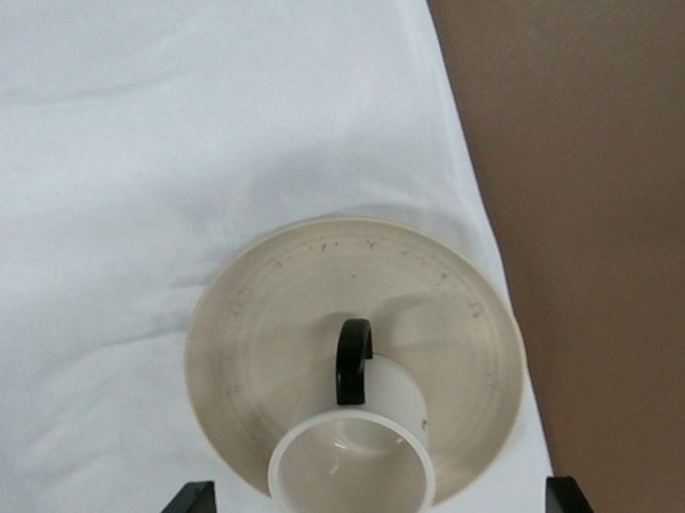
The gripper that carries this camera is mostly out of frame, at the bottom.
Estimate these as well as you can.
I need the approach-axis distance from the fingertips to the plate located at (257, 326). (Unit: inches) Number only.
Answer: 8.6
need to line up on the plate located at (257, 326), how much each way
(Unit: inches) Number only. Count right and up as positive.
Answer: -3.8, 0.3
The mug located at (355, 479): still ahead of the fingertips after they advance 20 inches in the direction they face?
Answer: no
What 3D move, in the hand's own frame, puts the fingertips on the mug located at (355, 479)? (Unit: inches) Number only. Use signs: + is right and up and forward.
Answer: -1.2, -4.0, 8.5
